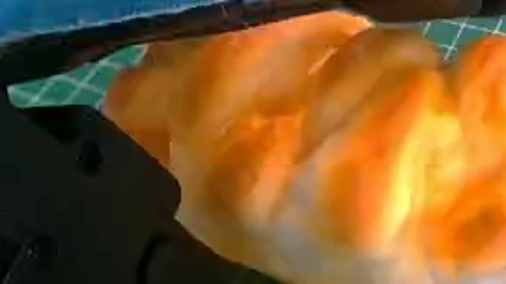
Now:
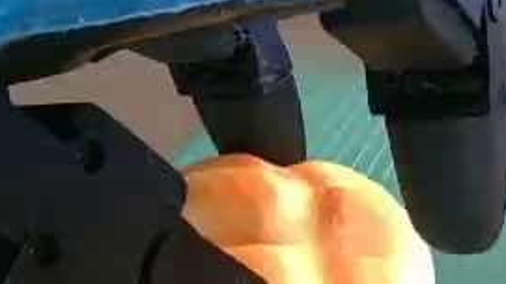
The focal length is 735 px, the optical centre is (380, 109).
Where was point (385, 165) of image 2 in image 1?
out of view
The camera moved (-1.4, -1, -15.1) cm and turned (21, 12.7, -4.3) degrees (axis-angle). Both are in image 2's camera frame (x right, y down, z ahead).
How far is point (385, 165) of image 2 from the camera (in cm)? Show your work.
In image 1: out of view, so can't triangulate
Estimated depth ≈ 42.1 cm
